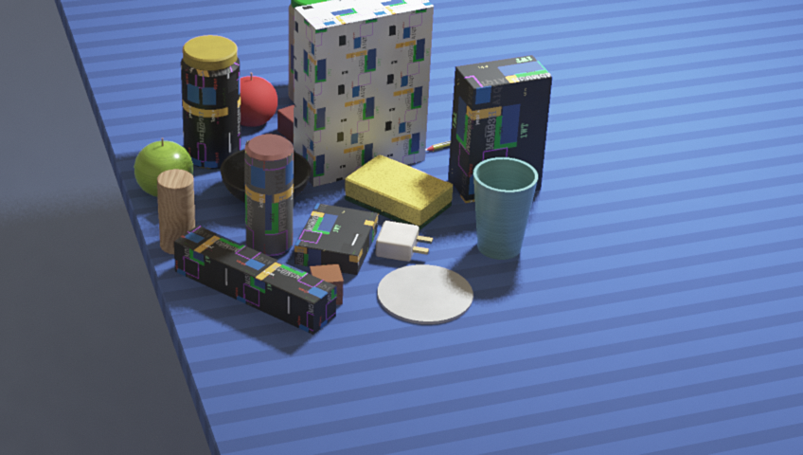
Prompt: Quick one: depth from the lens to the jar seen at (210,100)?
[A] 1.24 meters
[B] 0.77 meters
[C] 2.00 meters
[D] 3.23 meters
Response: C

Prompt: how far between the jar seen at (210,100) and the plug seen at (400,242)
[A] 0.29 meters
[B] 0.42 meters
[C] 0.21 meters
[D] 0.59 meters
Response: A

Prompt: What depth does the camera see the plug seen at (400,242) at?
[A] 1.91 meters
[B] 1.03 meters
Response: A

